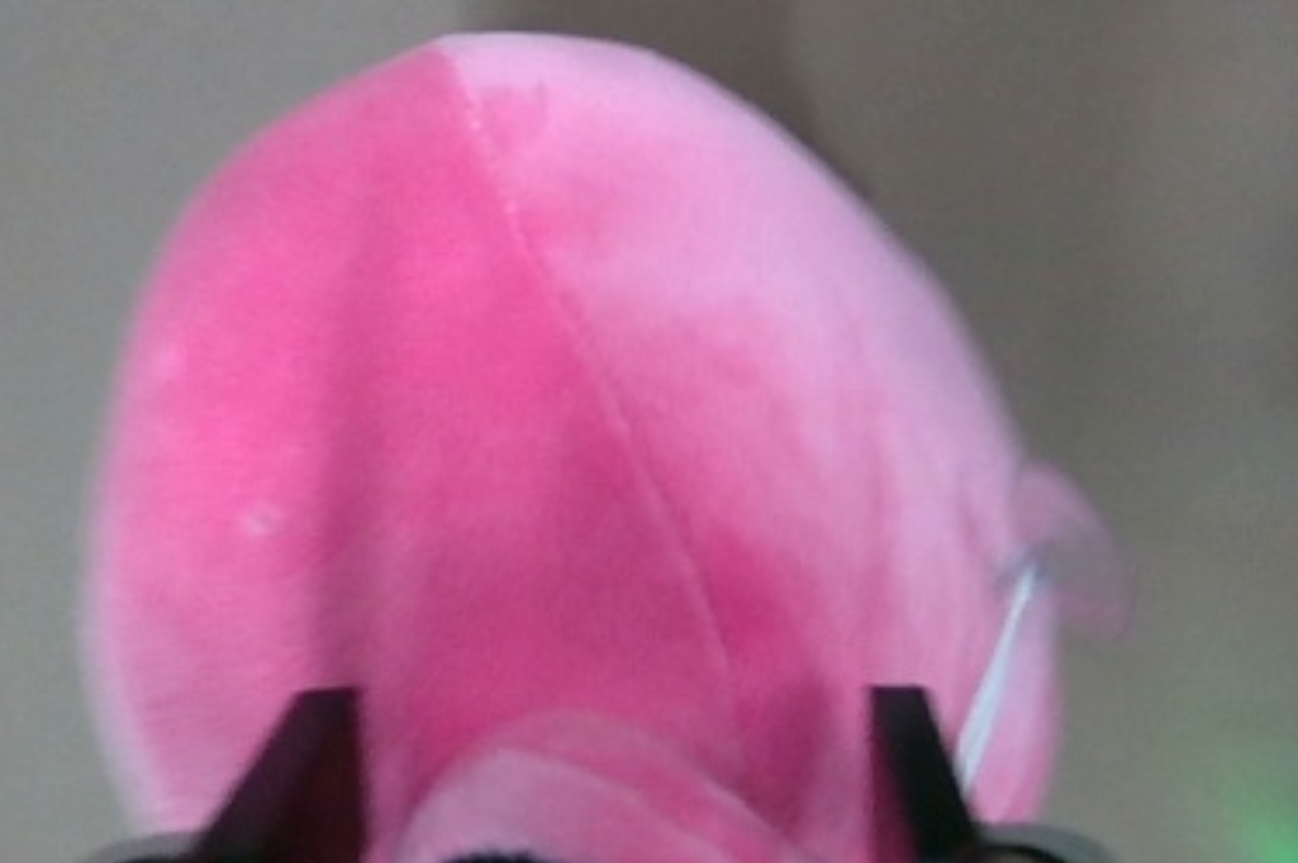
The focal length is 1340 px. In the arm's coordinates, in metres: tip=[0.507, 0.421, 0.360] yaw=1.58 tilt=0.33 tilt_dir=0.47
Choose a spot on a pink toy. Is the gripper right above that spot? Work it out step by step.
Pink toy: pixel (547, 422)
Going straight down, the gripper lands at: (606, 711)
Offset right in the image: about -0.004 m
Offset up in the image: about 0.021 m
Image right, in the arm's axes = (cos(yaw), sin(yaw)) = (cos(1.58), sin(1.58)) = (-0.009, 1.000)
Image up, in the arm's axes = (-sin(yaw), cos(yaw)) = (-1.000, -0.009)
Move = offset right * image right + offset up * image up = -0.004 * (-0.009, 1.000) + 0.021 * (-1.000, -0.009) = (-0.021, -0.004) m
New position = tip + move = (0.507, 0.421) + (-0.021, -0.004) = (0.486, 0.417) m
Distance to move = sqrt((-0.021)^2 + (-0.004)^2) = 0.021 m
Lined up (within 0.02 m)? 0.021 >= 0.02, so no
